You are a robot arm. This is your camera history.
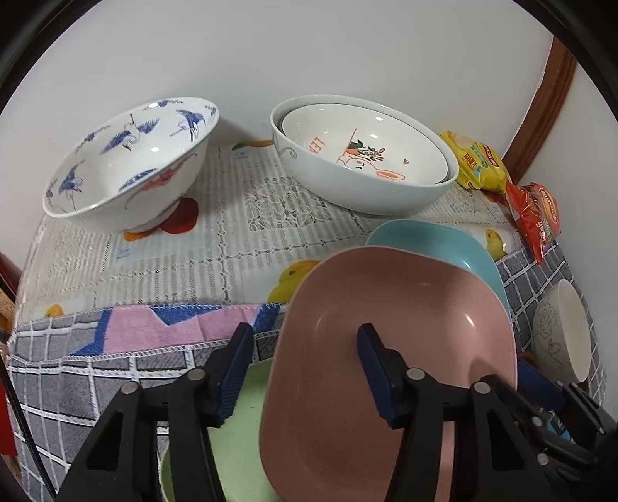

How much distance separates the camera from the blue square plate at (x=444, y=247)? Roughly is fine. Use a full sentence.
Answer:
The estimated depth of the blue square plate at (x=444, y=247) from the camera is 19 centimetres.
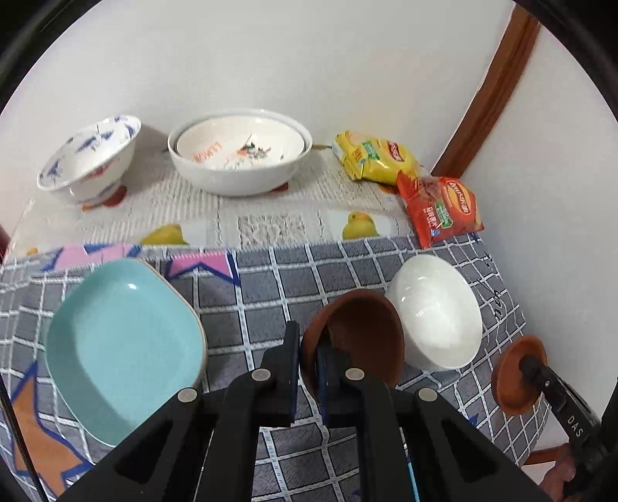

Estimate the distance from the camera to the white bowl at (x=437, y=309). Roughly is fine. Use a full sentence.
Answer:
The white bowl at (x=437, y=309) appears at a camera distance of 24 centimetres.
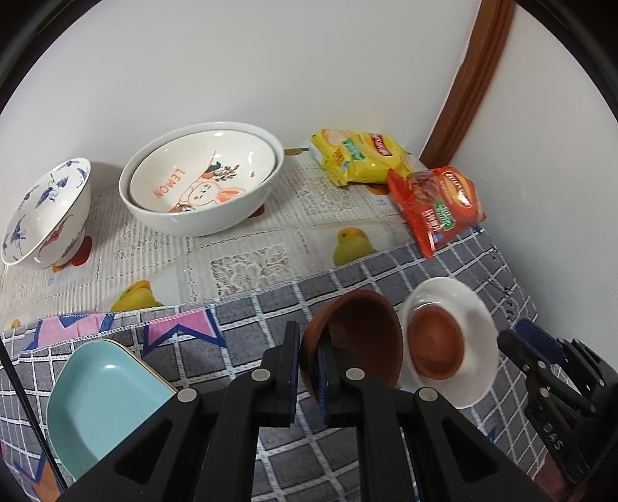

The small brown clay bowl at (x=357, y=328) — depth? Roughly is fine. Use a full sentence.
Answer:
The small brown clay bowl at (x=357, y=328) appears at a camera distance of 14 centimetres.
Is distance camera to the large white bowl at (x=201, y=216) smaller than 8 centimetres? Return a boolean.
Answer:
false
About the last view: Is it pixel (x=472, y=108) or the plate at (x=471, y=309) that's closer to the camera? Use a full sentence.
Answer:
Of the plate at (x=471, y=309) and pixel (x=472, y=108), the one nearer the lens is the plate at (x=471, y=309).
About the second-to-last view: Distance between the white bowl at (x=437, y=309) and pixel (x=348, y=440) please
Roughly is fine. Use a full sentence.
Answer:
The vector from the white bowl at (x=437, y=309) to pixel (x=348, y=440) has a length of 17 centimetres.
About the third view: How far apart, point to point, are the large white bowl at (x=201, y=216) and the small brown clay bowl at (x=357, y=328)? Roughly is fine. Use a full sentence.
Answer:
The real-world distance between the large white bowl at (x=201, y=216) and the small brown clay bowl at (x=357, y=328) is approximately 16 centimetres.
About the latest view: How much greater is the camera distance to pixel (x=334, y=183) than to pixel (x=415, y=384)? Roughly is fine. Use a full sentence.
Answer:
Compared with pixel (x=415, y=384), pixel (x=334, y=183) is farther from the lens by 19 centimetres.
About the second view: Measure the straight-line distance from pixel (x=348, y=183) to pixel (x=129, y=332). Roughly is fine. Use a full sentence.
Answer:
The segment joining pixel (x=348, y=183) and pixel (x=129, y=332) has a length of 36 centimetres.
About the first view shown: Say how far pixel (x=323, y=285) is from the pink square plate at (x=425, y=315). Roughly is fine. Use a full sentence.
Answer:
The pink square plate at (x=425, y=315) lies at a distance from pixel (x=323, y=285) of about 7 centimetres.
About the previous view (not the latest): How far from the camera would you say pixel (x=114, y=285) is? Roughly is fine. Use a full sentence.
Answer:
Pixel (x=114, y=285) appears at a camera distance of 17 centimetres.
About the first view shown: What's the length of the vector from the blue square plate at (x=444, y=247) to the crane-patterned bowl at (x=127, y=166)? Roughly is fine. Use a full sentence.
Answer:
Between the blue square plate at (x=444, y=247) and the crane-patterned bowl at (x=127, y=166), the distance is 34 centimetres.
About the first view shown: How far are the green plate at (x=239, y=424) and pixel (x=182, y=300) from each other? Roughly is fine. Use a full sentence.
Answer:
The distance of the green plate at (x=239, y=424) from pixel (x=182, y=300) is about 10 centimetres.
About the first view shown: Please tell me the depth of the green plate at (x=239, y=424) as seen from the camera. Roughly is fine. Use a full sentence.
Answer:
The z-distance from the camera to the green plate at (x=239, y=424) is 11 centimetres.
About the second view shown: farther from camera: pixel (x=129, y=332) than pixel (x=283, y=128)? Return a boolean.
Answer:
false
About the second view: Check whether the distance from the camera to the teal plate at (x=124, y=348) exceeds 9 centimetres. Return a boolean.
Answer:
true
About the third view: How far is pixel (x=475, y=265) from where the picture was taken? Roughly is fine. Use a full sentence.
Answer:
In camera coordinates, pixel (x=475, y=265) has a depth of 30 centimetres.
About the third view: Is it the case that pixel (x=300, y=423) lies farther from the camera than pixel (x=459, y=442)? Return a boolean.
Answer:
true
